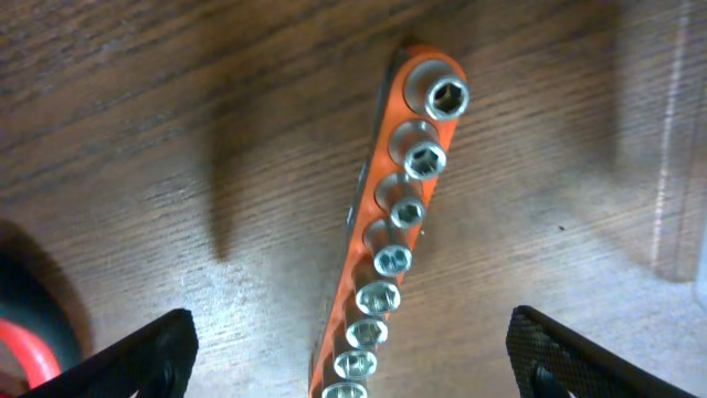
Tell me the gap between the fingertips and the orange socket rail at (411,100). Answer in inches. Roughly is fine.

2

